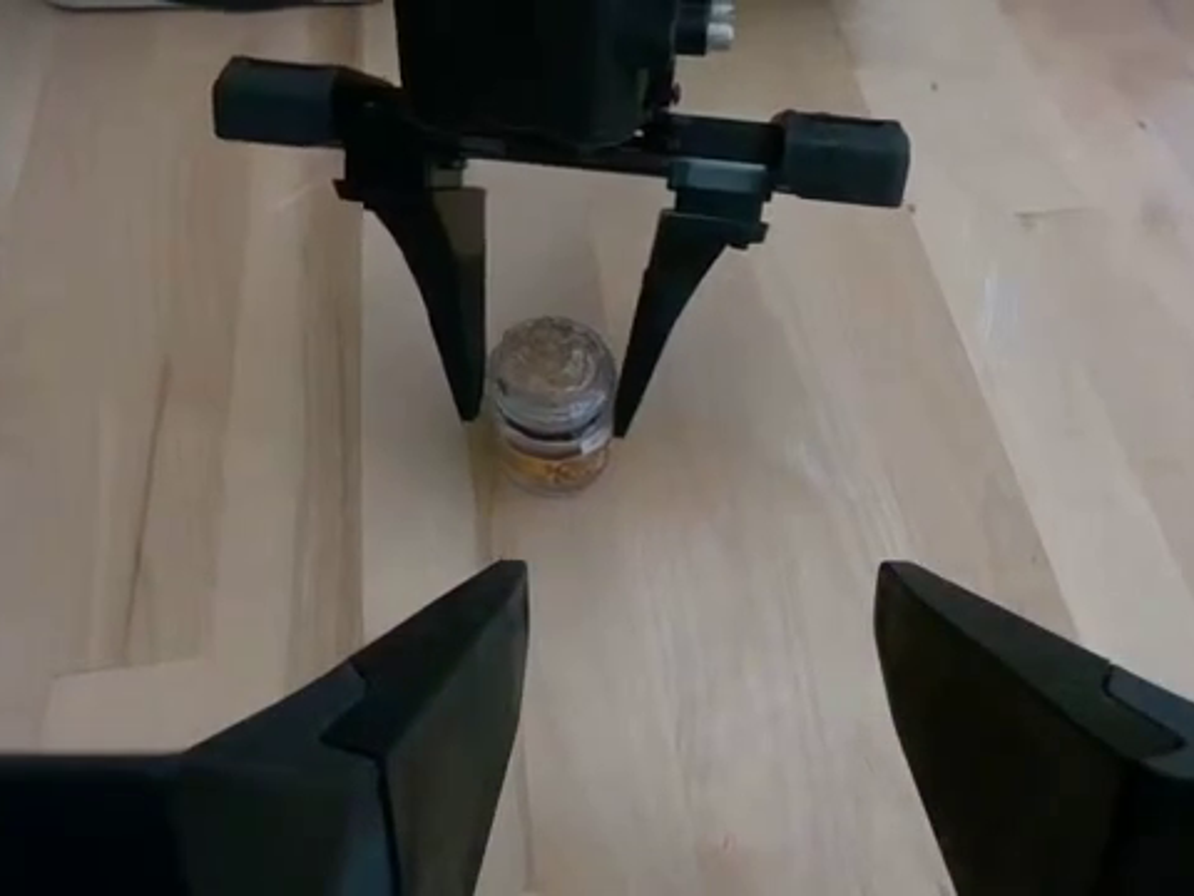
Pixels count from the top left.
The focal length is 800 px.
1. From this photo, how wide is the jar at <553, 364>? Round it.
4 centimetres
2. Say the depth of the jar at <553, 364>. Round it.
24 centimetres
